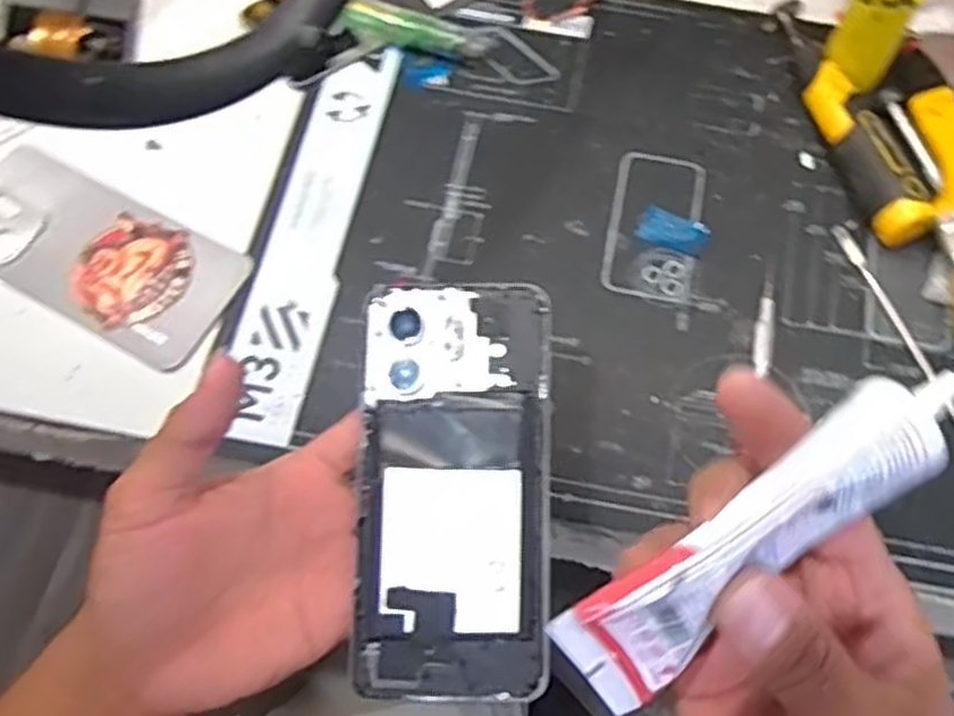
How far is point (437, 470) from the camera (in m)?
0.336
